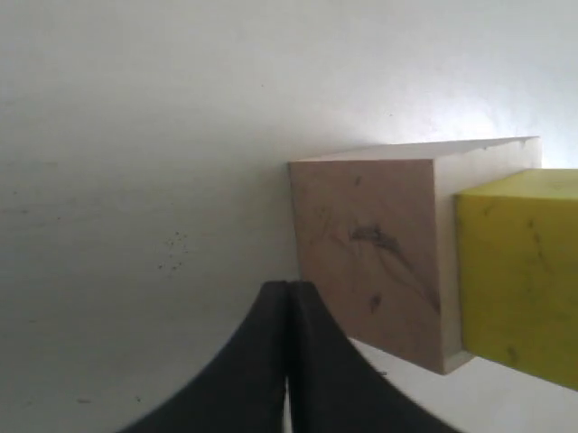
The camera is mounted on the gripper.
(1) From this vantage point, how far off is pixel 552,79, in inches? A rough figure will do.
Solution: 15 in
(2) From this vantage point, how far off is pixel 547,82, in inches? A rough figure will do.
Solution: 15 in
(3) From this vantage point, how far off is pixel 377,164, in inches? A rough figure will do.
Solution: 7 in
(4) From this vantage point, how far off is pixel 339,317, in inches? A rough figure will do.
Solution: 8 in
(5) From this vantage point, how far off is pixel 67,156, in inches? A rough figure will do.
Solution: 6 in
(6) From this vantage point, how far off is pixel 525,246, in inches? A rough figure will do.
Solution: 5 in
